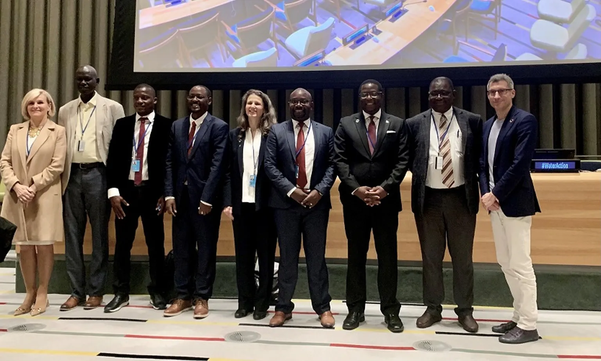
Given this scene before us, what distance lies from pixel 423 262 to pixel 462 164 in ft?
2.27

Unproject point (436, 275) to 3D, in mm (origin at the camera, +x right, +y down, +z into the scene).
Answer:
(884, 617, 2816)

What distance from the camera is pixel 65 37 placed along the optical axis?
232 inches

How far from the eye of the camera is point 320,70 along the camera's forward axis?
15.0 ft

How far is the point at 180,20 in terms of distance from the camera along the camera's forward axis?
15.9 feet

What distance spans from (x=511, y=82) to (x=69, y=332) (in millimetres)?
3116

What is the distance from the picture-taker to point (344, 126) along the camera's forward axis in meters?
2.84

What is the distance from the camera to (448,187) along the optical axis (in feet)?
8.97

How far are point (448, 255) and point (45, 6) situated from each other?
6.12 m

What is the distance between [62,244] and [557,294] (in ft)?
13.3

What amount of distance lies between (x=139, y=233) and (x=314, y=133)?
6.08ft

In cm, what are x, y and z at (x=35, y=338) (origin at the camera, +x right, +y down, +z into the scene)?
(-160, 95, 260)

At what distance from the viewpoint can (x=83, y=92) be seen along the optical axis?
3.32m

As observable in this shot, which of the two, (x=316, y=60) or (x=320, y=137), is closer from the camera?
(x=320, y=137)

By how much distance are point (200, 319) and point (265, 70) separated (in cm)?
275

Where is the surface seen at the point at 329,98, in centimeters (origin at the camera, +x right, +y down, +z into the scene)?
(35, -99, 523)

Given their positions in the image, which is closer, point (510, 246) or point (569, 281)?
point (510, 246)

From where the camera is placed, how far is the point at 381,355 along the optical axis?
7.55 ft

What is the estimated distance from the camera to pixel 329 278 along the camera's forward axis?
3.55 m

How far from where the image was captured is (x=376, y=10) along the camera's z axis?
14.8ft

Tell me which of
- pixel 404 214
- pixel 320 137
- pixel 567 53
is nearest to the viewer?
pixel 320 137

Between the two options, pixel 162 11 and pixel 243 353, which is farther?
pixel 162 11

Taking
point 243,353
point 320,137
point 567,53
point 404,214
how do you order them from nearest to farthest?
point 243,353
point 320,137
point 404,214
point 567,53
